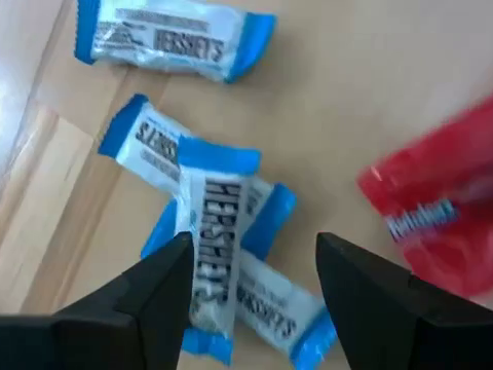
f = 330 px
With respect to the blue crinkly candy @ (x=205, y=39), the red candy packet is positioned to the right in the frame.
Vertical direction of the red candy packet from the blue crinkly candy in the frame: down
